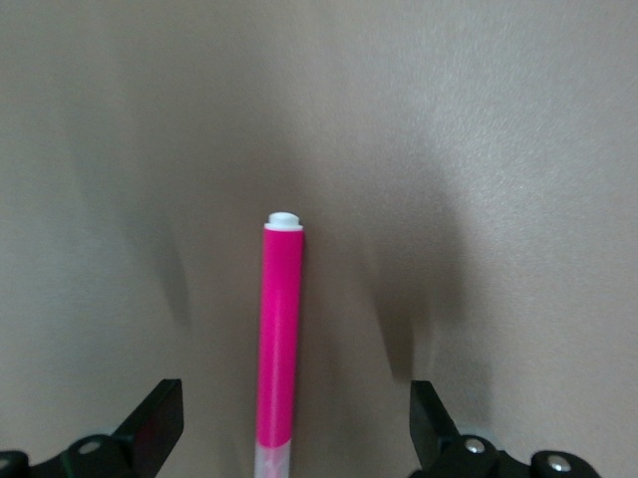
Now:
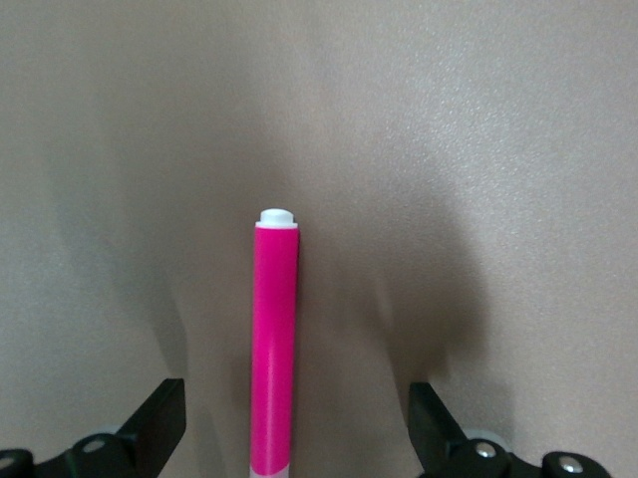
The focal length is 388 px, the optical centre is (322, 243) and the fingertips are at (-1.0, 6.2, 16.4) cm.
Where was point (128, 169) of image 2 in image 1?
[150, 171]
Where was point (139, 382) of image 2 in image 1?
[155, 364]
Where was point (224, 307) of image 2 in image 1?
[235, 297]
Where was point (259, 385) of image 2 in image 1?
[265, 371]
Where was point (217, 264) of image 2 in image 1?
[229, 258]
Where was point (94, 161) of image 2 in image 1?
[119, 163]
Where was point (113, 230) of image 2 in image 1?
[135, 226]
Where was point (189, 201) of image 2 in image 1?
[205, 200]
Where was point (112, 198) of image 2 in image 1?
[135, 197]
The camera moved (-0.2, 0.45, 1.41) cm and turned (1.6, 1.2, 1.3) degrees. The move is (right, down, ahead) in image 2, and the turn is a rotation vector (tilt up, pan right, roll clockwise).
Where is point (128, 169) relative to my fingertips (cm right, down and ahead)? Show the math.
In image 1: (150, 171)
Lens distortion: small
With the camera's turn undone = (150, 171) rotated by (-1.6, -1.2, -1.3) degrees = (140, 186)
Parallax in y = 186 - 169 = 17 px
Pixels from centre = 186 - 243 = -57 px
Depth = (focal length · move down - pixels from centre · move ahead) / parallax = (388 · 0.45 - (-57) · 1.41) / 17 = (174.6 - (-80.37)) / 17 = 254.97 / 17 = 15.0 cm
Right of the camera = (x - centre x) · depth / focal length = (128 - 322) · 15.0 / 388 = -7.5 cm
Down from the camera = (y - centre y) · depth / focal length = (169 - 243) · 15.0 / 388 = -2.9 cm
Offset = (right, down, depth) - fingertips = (-7.5, -2.9, 15.0) - (-1.0, 6.2, 16.4) = (-6.5, -9.1, -1.4) cm
Between the fingers? no
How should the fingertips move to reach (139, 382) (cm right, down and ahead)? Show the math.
In image 1: (155, 364)
Lens distortion: small
With the camera's turn undone = (155, 364) rotated by (-1.6, -1.2, -1.3) degrees = (147, 381)
Parallax in x = 147 - 139 = 8 px, too small to triangulate
Depth by eye ≈ 15.6 cm
Right of the camera = (x - centre x) · depth / focal length = (139 - 322) · 15.6 / 388 = -7.4 cm
Down from the camera = (y - centre y) · depth / focal length = (382 - 243) · 15.6 / 388 = 5.6 cm
Offset = (right, down, depth) - fingertips = (-7.4, 5.6, 15.6) - (-1.0, 6.2, 16.4) = (-6.4, -0.6, -0.8) cm
Between the fingers? no
